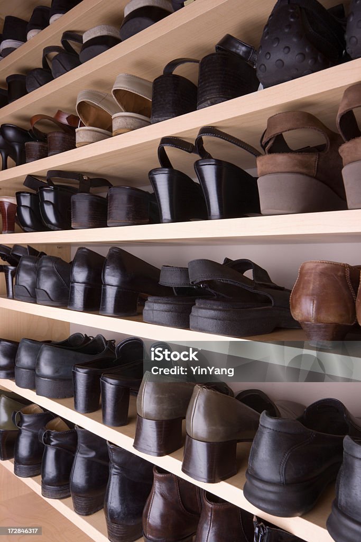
Given 57 centimeters, is the brown suede sandal at 299,168 nearer the camera than that? Answer: No.
what depth is the black sandal with straps at 238,299 at
[centimeters] Answer: 86.6 centimeters.
Find the distance between the dark brown shoe at 225,430 and the camera. [centimeters] Answer: 81.1 centimeters.
Judging by depth only, is the spot at 50,398 nearer to the viewer than the spot at 158,231? Answer: No.
How far does the black leather shoe at 122,382 lie from the point of view of this shot? [centimeters] Answer: 98.8 centimeters.
Okay, how far behind the spot at 296,451 does the spot at 85,133 sit? [centimeters] Answer: 33.1 centimeters.
The black high-heeled shoe at 176,187 — depth? [centimeters] Answer: 91.3 centimeters.
